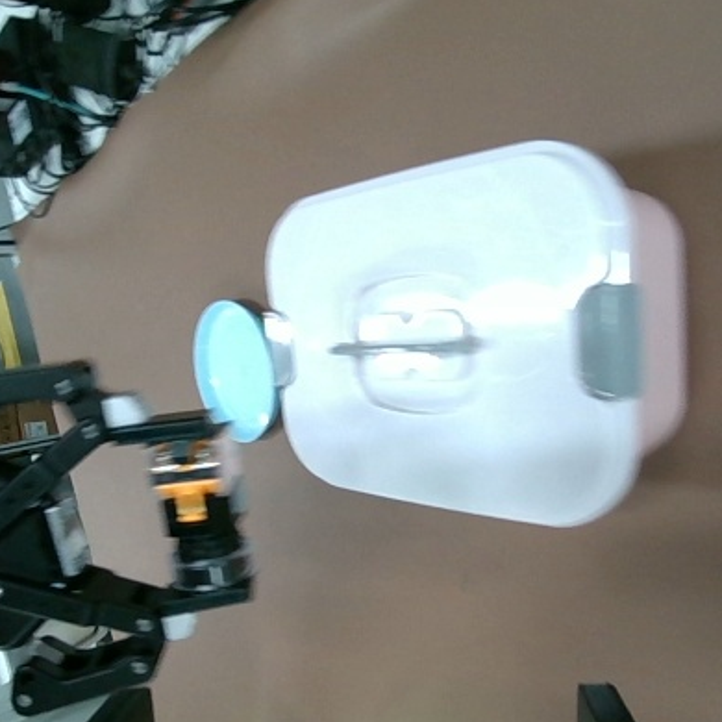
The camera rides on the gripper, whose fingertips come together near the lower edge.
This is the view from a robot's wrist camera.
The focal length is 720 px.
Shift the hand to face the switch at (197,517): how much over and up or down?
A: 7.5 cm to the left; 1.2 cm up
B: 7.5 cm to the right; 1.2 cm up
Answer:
A
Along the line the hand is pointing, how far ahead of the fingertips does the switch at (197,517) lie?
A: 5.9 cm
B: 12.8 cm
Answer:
B
